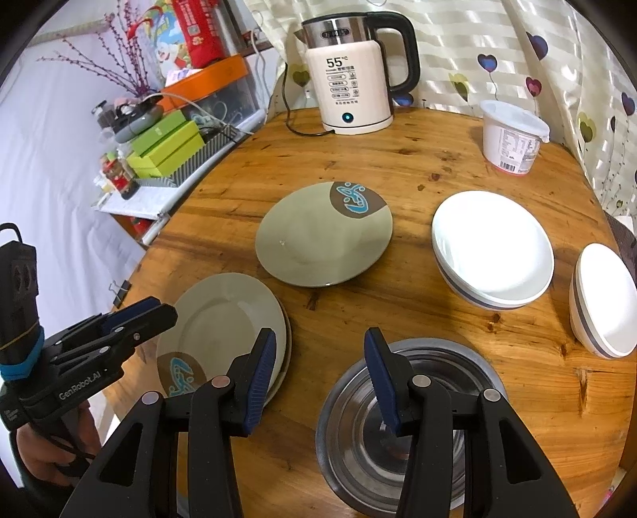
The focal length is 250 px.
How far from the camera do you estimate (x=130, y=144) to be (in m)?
0.425

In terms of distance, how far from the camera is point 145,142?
0.412 metres

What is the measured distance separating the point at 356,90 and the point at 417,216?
0.835ft

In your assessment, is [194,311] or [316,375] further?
[194,311]

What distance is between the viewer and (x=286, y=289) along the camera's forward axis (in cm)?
24.7

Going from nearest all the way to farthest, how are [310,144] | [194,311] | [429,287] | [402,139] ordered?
[429,287] → [194,311] → [402,139] → [310,144]

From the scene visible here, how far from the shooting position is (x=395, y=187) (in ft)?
0.965

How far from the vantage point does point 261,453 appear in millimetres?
161

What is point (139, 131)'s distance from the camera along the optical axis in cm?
41.1

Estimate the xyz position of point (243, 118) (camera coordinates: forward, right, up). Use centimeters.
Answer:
(62.2, -23.0, 46.7)

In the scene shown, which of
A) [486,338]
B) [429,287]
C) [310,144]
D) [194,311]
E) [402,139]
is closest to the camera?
[486,338]

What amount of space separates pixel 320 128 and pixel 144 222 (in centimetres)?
87.6

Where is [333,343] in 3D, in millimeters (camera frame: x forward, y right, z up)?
(204, 13, -63)

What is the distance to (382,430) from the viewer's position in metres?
0.148

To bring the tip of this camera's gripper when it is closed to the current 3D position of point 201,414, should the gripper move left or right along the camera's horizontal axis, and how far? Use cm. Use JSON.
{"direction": "left", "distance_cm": 3.6}

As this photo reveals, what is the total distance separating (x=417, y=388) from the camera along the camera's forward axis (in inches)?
2.79

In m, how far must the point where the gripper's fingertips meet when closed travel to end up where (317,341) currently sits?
0.084

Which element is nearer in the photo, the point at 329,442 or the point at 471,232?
the point at 329,442

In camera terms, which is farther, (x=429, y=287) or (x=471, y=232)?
(x=429, y=287)

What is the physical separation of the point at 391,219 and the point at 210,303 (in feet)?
0.696

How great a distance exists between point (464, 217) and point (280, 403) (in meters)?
0.221

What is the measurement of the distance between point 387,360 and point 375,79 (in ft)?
1.418

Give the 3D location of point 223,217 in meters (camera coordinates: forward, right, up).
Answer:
(0.346, -0.144, 0.080)

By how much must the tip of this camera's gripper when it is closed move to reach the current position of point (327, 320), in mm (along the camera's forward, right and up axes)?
(89, 7, -9)

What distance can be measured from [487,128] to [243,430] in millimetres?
419

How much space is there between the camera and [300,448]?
0.519 feet

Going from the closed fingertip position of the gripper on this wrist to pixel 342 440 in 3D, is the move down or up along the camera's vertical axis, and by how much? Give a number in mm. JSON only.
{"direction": "down", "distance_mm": 78}
